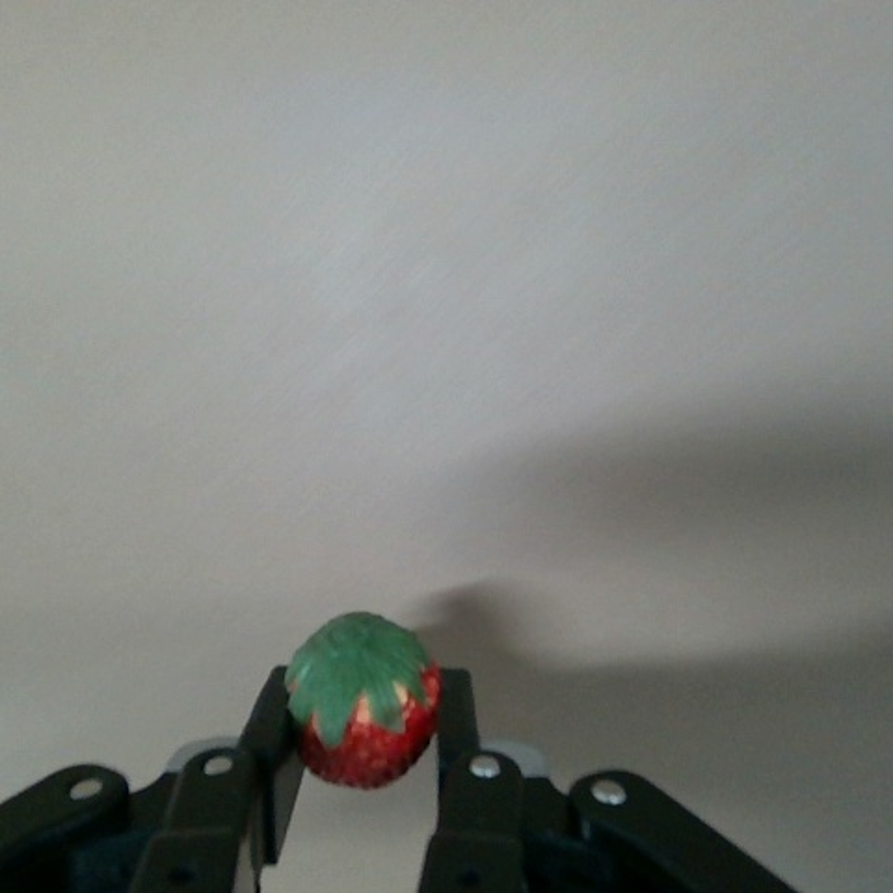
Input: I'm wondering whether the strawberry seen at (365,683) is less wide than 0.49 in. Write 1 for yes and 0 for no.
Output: 0
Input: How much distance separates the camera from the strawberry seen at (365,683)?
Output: about 0.133 m
